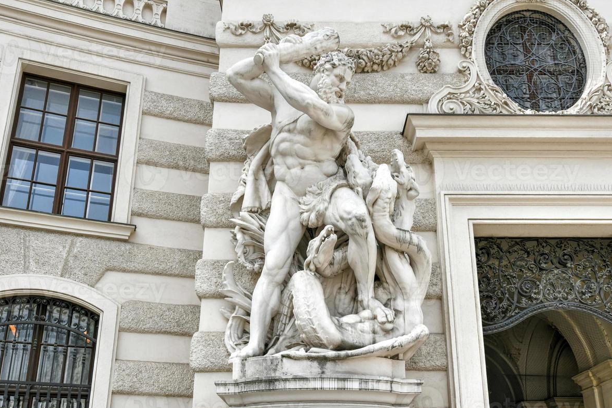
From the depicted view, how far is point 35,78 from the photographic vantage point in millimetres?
9034

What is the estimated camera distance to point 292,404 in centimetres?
555

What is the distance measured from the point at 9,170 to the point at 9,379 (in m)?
2.61

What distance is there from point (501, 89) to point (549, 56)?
921 mm

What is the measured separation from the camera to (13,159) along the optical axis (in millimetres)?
8564

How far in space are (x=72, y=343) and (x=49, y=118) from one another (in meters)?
3.07

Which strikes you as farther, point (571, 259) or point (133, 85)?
point (133, 85)

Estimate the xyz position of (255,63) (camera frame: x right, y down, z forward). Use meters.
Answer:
(-0.50, -1.38, 6.47)

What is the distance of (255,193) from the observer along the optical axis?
685cm

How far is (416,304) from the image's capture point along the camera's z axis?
20.2ft

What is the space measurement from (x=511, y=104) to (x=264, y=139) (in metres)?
3.00

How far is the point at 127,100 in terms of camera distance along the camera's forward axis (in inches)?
357

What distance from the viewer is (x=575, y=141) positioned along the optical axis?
7.46 metres

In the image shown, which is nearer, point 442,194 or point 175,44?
point 442,194

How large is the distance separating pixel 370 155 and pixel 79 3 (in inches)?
190

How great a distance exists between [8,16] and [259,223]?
4890 mm

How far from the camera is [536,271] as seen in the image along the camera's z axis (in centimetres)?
750

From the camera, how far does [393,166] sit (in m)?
6.43

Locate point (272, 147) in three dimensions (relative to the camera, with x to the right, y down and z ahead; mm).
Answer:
(-340, -575, 6665)

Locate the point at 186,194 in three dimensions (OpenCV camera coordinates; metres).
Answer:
(-1.59, -0.12, 8.82)
